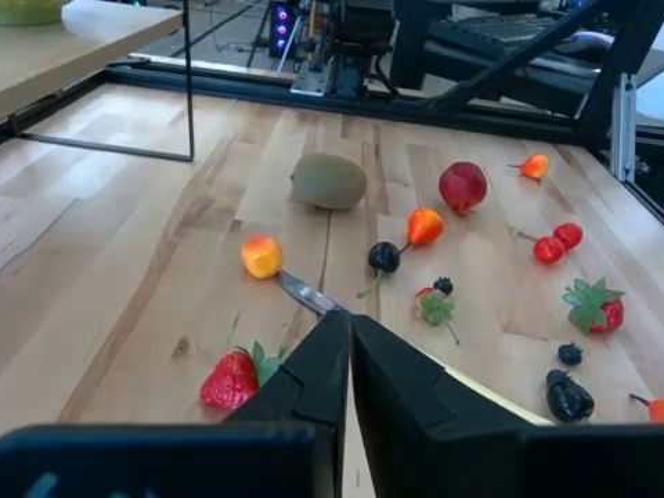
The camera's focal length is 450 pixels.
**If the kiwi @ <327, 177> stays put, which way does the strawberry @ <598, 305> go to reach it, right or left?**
left

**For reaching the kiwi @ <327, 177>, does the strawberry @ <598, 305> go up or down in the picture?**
up

